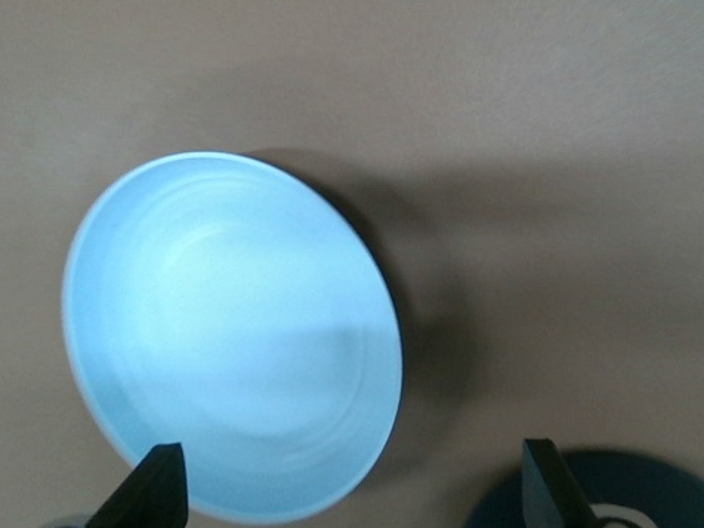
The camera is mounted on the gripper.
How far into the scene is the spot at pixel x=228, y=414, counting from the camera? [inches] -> ~13.2 inches
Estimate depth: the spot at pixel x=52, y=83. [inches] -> ~13.0 inches
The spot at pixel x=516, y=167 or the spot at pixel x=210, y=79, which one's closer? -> the spot at pixel x=516, y=167
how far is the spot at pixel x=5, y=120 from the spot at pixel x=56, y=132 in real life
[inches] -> ~1.4 inches
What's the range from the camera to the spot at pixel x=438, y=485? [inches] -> ~12.1 inches
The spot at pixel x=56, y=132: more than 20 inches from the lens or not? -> no
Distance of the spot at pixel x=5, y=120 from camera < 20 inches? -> yes
